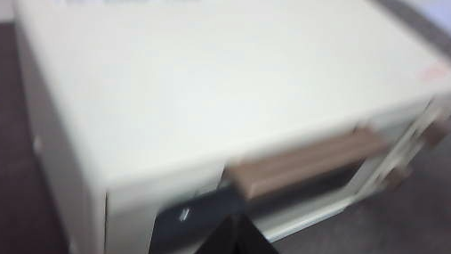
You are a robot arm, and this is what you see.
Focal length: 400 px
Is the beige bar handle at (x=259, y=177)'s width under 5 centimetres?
yes
